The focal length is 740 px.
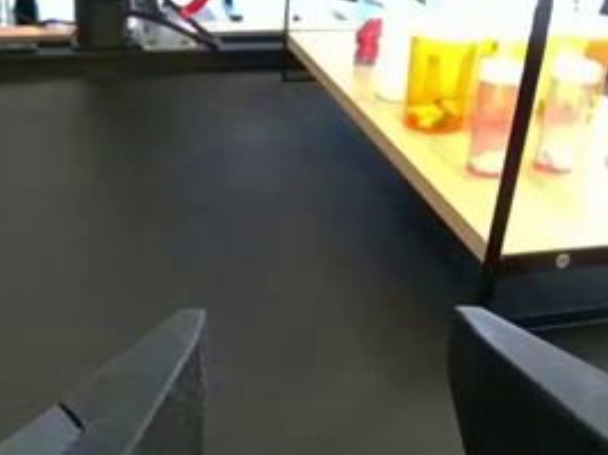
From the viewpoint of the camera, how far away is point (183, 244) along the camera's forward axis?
16.83 inches

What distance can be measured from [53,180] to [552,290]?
1.059 feet

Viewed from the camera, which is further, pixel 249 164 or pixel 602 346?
pixel 249 164

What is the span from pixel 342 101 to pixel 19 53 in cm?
32.1

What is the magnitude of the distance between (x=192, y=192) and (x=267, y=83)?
0.820ft

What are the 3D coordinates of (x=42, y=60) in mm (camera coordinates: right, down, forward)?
(-241, -154, 668)

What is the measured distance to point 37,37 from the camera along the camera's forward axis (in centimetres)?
67.7

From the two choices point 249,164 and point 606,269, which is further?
point 249,164

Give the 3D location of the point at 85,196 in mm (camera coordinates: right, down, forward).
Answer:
(-142, -20, 475)

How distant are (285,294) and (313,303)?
16 millimetres

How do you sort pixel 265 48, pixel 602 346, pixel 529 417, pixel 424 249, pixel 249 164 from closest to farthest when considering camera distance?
pixel 529 417, pixel 602 346, pixel 424 249, pixel 249 164, pixel 265 48

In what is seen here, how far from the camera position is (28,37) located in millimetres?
675

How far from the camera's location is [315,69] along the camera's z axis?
59.6cm

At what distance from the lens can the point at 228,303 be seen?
0.38 meters

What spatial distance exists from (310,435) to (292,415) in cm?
1.3

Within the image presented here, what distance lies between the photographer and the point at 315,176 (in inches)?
20.46

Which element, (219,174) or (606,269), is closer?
(606,269)

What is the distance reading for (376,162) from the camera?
1.806 feet

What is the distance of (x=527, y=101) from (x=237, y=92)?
1.333ft

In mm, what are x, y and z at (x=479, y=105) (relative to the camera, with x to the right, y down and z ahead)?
(98, -69, 420)

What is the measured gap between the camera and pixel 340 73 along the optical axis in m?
0.57

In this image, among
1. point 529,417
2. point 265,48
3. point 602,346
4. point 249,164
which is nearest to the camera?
point 529,417

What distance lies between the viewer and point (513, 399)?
3.36 inches
